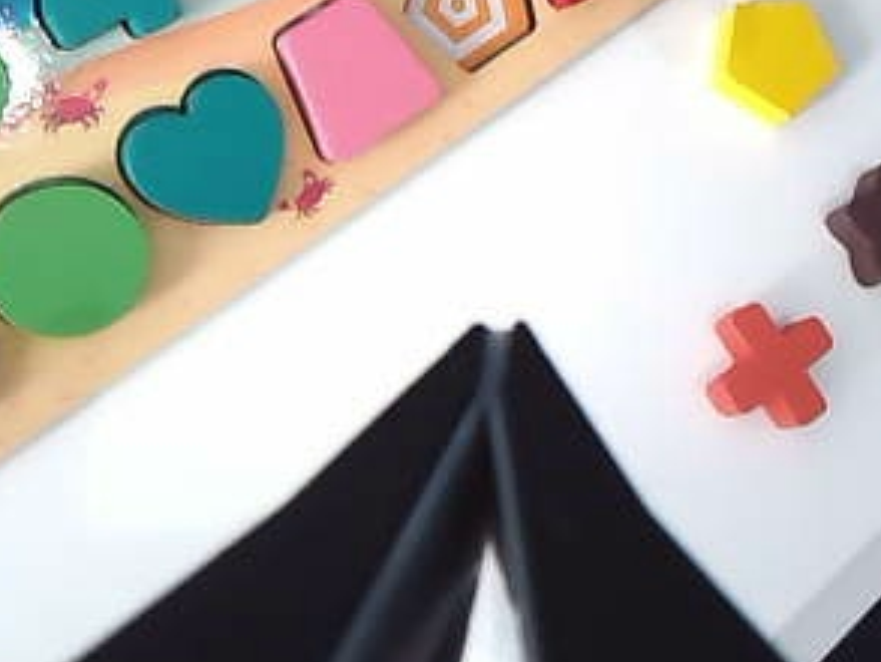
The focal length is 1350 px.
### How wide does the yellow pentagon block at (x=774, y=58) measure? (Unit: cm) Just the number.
3.3

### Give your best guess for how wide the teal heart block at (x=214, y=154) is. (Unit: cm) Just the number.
3.7

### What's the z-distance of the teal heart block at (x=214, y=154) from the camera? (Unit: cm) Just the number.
31.2

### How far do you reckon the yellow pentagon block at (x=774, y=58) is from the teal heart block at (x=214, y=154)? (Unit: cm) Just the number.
15.4

